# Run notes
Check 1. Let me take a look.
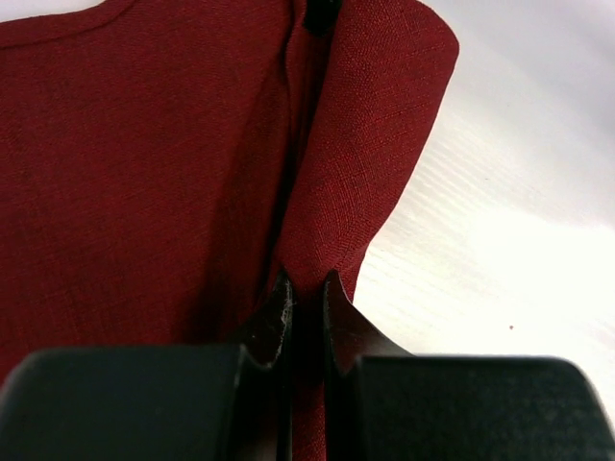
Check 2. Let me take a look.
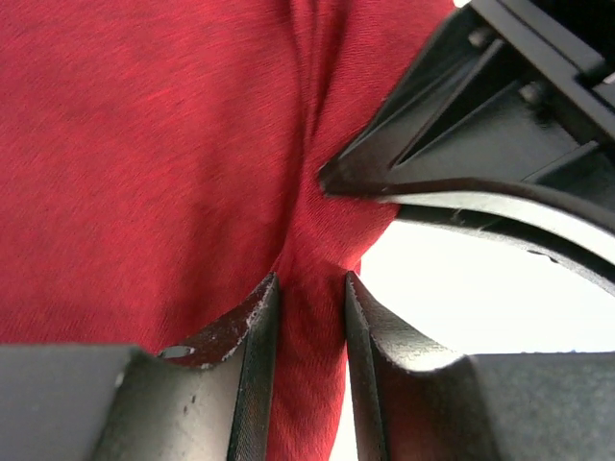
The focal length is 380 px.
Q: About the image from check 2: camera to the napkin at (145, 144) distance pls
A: The napkin at (145, 144) sits 13.7 centimeters from the camera.
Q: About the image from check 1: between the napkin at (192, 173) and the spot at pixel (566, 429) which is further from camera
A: As for the napkin at (192, 173) and the spot at pixel (566, 429), the farther away is the napkin at (192, 173).
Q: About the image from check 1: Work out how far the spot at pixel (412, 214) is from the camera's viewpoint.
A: The spot at pixel (412, 214) is at a depth of 18.5 centimeters.
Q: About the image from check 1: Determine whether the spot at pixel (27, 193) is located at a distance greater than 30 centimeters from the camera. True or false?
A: false
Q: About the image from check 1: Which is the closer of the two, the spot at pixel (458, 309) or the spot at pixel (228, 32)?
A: Checking the spot at pixel (458, 309) against the spot at pixel (228, 32), the one with less depth is the spot at pixel (228, 32).
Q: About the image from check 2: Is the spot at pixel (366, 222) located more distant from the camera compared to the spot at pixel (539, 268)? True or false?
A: false
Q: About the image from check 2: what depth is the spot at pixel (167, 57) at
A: The spot at pixel (167, 57) has a depth from the camera of 14.0 centimeters.
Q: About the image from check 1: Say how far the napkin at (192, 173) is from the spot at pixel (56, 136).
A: The distance separating the napkin at (192, 173) and the spot at pixel (56, 136) is roughly 5.0 centimeters.
